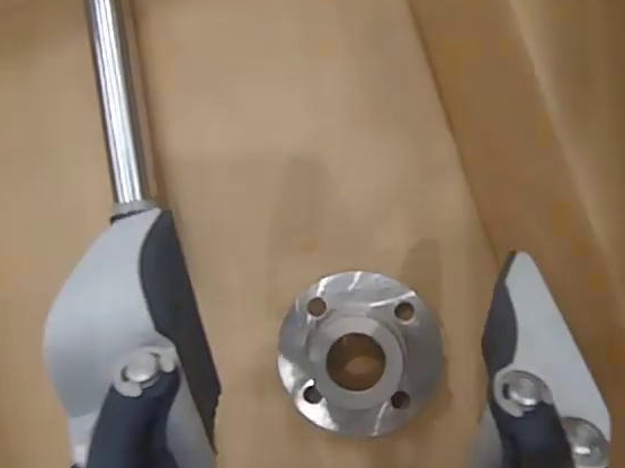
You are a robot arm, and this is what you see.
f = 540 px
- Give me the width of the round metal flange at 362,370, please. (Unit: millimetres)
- Approximately 54 millimetres.
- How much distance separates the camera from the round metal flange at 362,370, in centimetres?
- Roughly 18 centimetres.
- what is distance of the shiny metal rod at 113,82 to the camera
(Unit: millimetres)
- About 180 millimetres from the camera.
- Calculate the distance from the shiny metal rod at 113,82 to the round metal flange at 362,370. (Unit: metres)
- Close to 0.13 metres.
